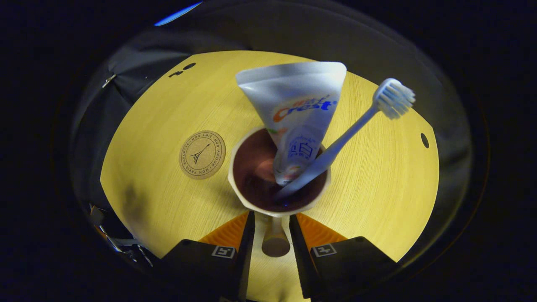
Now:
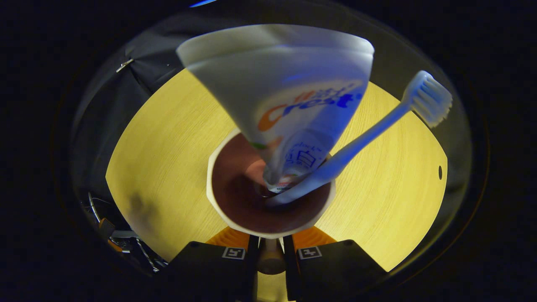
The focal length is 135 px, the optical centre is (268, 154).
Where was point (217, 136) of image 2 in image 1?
[175, 126]
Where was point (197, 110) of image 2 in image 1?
[164, 110]
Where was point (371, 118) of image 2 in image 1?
hidden
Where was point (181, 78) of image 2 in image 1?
[155, 88]
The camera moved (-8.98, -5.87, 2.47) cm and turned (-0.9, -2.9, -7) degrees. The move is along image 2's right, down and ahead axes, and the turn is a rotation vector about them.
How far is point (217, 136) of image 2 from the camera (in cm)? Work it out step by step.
Same point in image 1: (175, 126)
Lens distortion: too large to triangulate
Depth by eye ≈ 21.1 cm
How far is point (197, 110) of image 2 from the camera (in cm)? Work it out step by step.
Same point in image 1: (164, 110)
Lens distortion: too large to triangulate
Depth by eye ≈ 23.6 cm
